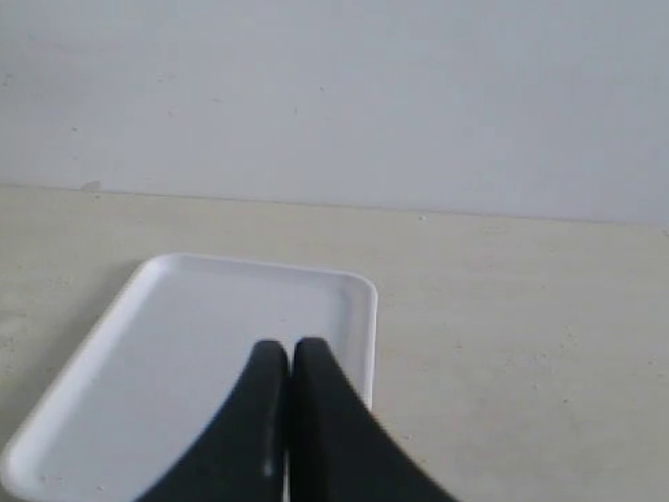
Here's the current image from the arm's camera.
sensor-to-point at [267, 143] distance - 26 inches
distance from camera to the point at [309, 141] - 26 inches
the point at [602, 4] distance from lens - 24 inches
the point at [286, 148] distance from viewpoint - 27 inches
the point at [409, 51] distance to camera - 24 inches
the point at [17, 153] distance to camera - 27 inches
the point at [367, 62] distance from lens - 25 inches
